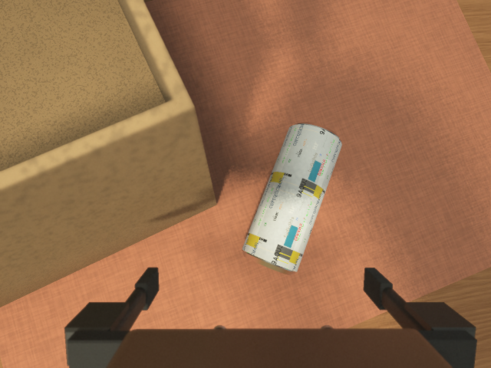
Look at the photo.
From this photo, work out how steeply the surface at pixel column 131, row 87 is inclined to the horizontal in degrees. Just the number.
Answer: 0
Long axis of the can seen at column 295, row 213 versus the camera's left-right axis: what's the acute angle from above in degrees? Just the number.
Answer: 68
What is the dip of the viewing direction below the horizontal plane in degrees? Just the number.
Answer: 81
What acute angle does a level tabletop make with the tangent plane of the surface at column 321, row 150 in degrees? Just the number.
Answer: 10
